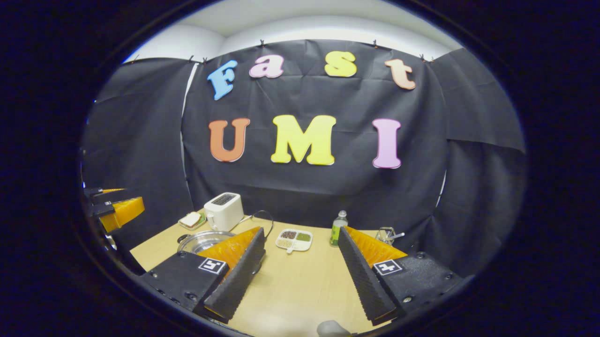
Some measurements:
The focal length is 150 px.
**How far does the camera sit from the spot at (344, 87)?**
Around 74.8cm.

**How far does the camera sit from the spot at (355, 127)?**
Around 77.9cm.

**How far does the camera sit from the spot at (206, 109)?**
Around 80.9cm.

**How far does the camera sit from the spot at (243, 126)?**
Around 80.6cm.

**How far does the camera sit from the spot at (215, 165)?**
Around 88.0cm.

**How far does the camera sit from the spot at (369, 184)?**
Around 79.6cm.

